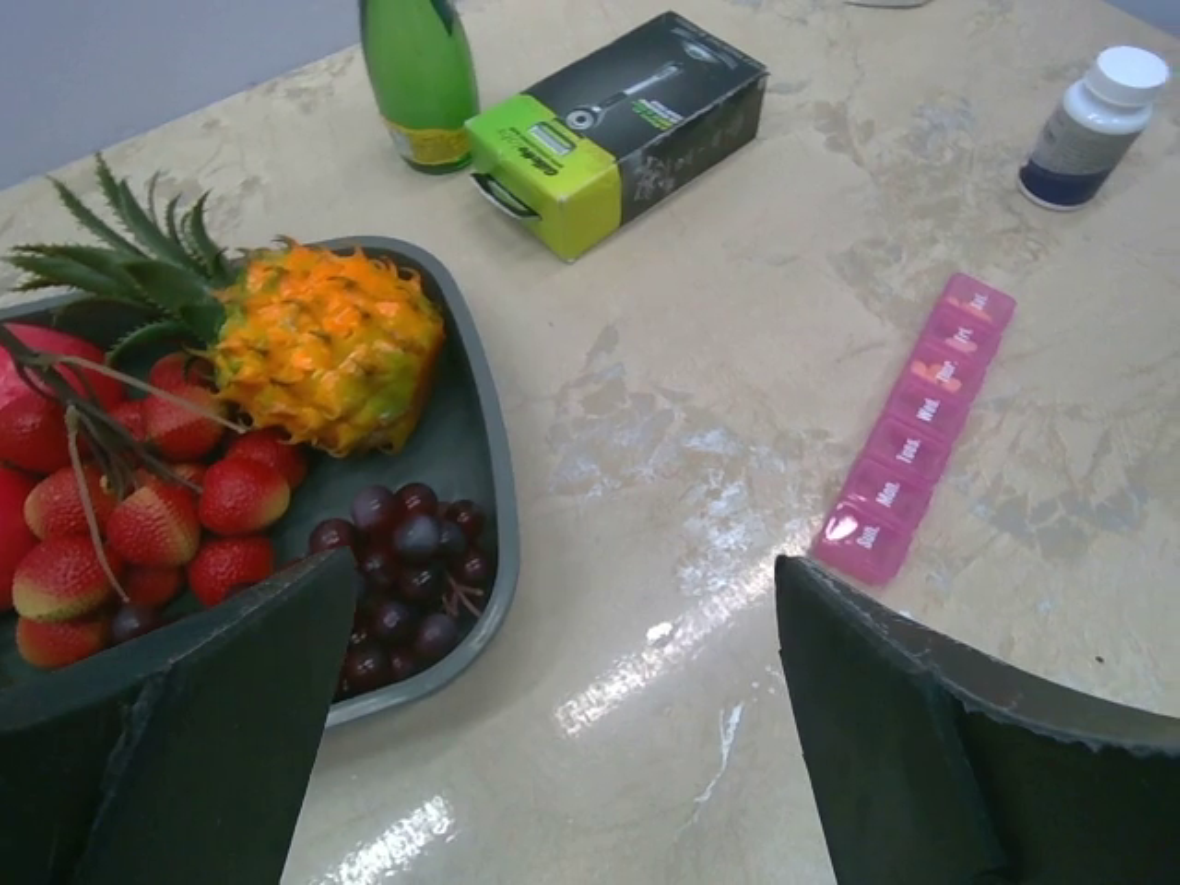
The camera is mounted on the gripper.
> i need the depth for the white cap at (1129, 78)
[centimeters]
about 40.5 cm
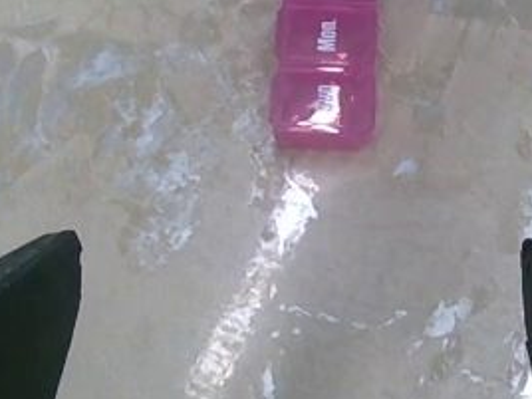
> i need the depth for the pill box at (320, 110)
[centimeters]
about 29.0 cm
